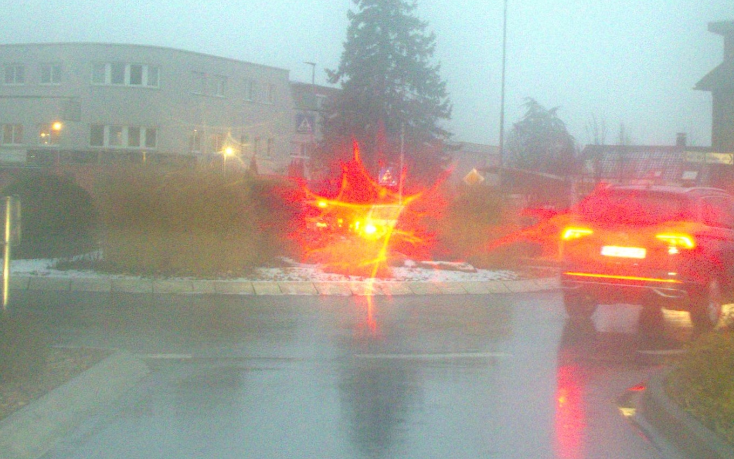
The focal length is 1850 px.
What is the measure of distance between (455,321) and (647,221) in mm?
9903

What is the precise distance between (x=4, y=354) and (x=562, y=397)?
9.77 m

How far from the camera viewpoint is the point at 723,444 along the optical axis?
1111cm

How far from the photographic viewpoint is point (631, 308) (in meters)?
21.0

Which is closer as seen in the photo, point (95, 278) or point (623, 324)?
point (623, 324)

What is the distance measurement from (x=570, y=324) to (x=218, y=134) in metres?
55.6

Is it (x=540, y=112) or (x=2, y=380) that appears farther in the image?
(x=540, y=112)

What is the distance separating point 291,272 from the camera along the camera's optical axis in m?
24.9

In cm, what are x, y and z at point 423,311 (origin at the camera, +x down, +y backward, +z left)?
(111, -2529, -77)

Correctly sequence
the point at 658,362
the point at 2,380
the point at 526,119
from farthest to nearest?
the point at 526,119 → the point at 658,362 → the point at 2,380

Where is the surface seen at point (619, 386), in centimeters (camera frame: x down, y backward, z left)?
(178, -2104, -288)

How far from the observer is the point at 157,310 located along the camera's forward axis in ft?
79.6

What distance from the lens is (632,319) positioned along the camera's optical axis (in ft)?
68.8

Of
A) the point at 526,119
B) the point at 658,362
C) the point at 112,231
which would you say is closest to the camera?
the point at 658,362

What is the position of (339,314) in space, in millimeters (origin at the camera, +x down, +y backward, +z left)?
(1142, -25090, 376)

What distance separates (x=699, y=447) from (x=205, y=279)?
13.2 meters

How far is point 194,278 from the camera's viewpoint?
78.3 feet

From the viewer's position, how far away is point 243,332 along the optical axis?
2488 centimetres

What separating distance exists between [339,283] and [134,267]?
2758mm

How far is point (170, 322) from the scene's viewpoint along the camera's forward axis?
24594 mm

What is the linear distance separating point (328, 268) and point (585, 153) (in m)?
36.8

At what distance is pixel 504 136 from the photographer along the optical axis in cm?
6404

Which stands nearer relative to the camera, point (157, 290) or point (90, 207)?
point (157, 290)
